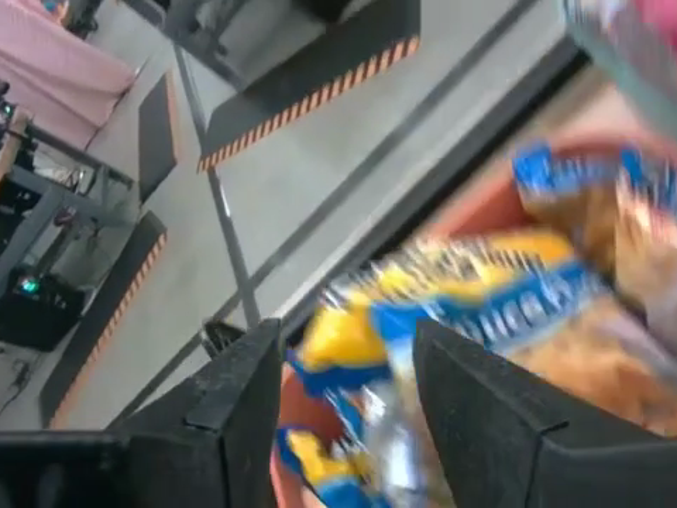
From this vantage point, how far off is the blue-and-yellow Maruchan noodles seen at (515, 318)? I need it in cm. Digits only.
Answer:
13.6
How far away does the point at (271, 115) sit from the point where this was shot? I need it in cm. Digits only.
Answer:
230.4
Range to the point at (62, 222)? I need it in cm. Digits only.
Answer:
304.9
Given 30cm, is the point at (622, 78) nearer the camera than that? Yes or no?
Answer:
Yes.
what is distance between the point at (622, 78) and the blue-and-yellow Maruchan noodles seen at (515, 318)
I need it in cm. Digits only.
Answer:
11.3
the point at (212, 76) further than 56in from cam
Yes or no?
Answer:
Yes.
